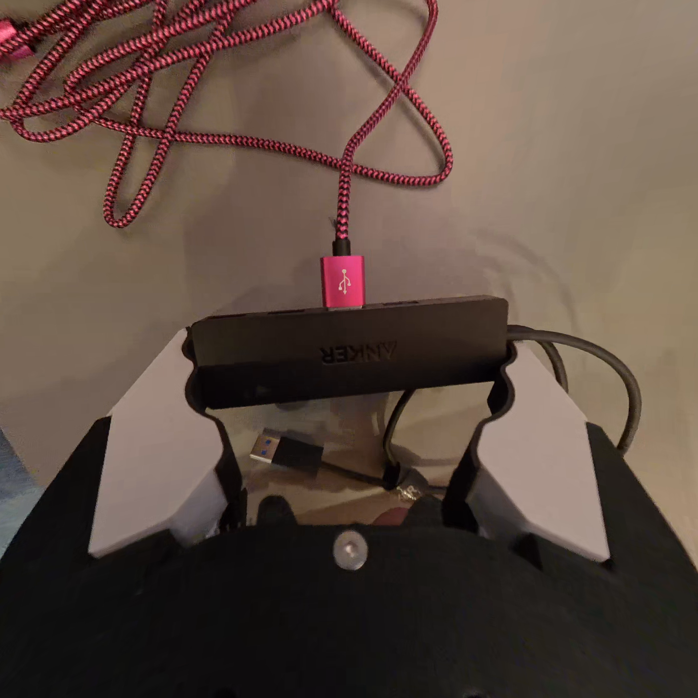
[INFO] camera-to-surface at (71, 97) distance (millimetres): 123
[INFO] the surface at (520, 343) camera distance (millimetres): 111
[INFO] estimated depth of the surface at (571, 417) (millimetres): 81
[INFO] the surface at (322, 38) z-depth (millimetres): 129
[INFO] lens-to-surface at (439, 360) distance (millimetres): 104
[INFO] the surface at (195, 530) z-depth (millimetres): 62
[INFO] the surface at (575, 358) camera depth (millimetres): 155
